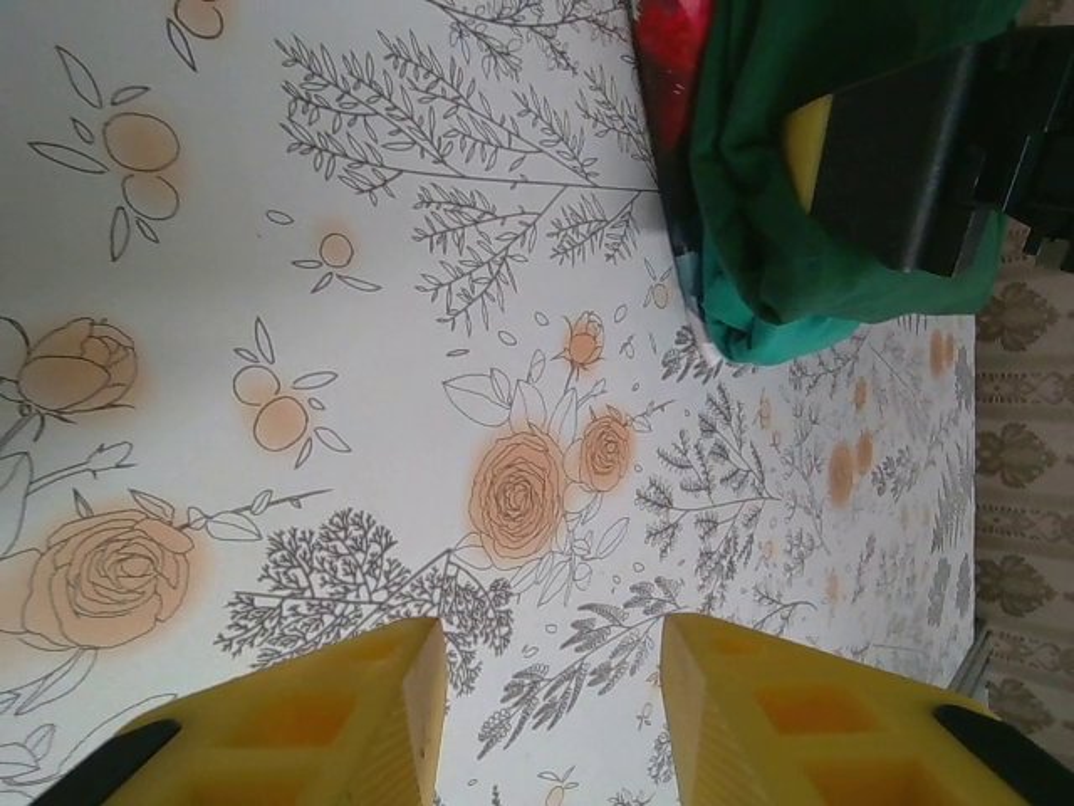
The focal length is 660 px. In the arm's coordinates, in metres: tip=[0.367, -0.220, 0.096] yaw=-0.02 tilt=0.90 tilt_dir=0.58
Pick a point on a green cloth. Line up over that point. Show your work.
Green cloth: at (777, 54)
Spot straight below the gripper: (302, 559)
Error right in the image ≈ 0.132 m
Error up in the image ≈ 0.145 m
Image right, in the arm's axes = (cos(yaw), sin(yaw)) = (cos(-0.02), sin(-0.02)) = (1.000, -0.020)
Image up, in the arm's axes = (-sin(yaw), cos(yaw)) = (0.020, 1.000)
Move = error right * image right + error up * image up = 0.132 * (1.000, -0.020) + 0.145 * (0.020, 1.000) = (0.135, 0.142) m
Target = tip + move = (0.367, -0.220) + (0.135, 0.142) = (0.502, -0.078) m
Distance to move = sqrt(0.135^2 + 0.142^2) = 0.196 m
Lined up already (within 0.02 m)? 0.196 >= 0.02, so no
